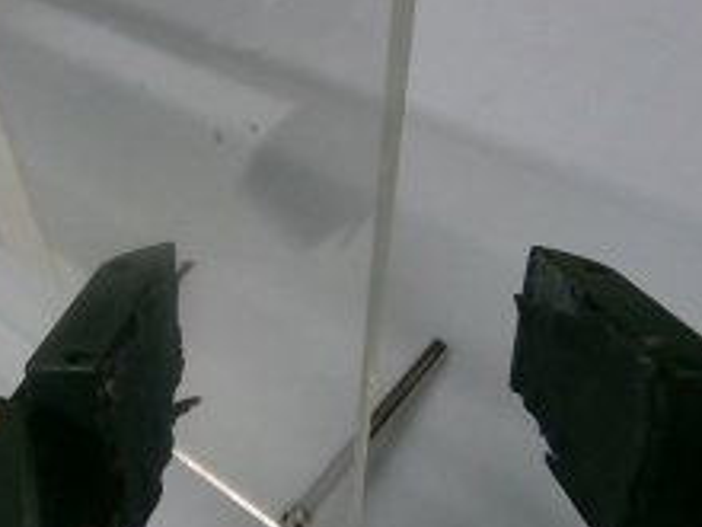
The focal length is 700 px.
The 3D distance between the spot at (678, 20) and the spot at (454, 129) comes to 10 cm.
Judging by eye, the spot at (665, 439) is 7 cm from the camera.
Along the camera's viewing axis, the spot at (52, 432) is 7 cm out.
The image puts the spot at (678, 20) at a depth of 29 cm.
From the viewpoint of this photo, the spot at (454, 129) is 26 cm away.
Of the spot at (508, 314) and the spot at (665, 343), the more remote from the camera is the spot at (508, 314).
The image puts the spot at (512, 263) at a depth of 23 cm.
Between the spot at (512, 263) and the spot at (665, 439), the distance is 16 cm.
